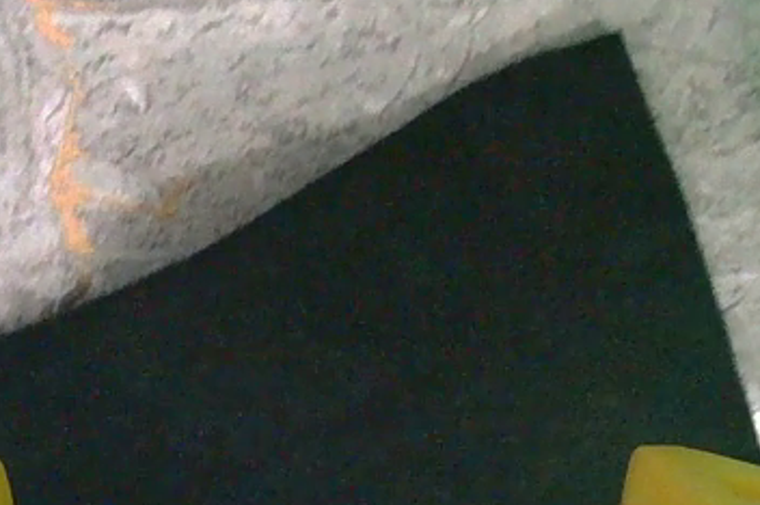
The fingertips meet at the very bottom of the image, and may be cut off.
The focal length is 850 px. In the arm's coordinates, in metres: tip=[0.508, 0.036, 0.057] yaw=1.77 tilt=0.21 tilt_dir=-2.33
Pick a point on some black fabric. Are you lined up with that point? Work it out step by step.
Black fabric: at (322, 456)
Where the gripper would land: (347, 341)
Error right in the image ~ -0.004 m
Error up in the image ~ -0.022 m
Image right, in the arm's axes = (cos(yaw), sin(yaw)) = (cos(1.77), sin(1.77)) = (-0.198, 0.980)
Image up, in the arm's axes = (-sin(yaw), cos(yaw)) = (-0.980, -0.198)
Move = error right * image right + error up * image up = -0.004 * (-0.198, 0.980) + (-0.022) * (-0.980, -0.198) = (0.022, 0.000) m
Goal = tip + move = (0.508, 0.036) + (0.022, 0.000) = (0.530, 0.036) m
Distance to move = sqrt(0.022**2 + 0.000**2) = 0.022 m
Lined up (within 0.02 m)? 0.022 >= 0.02, so no
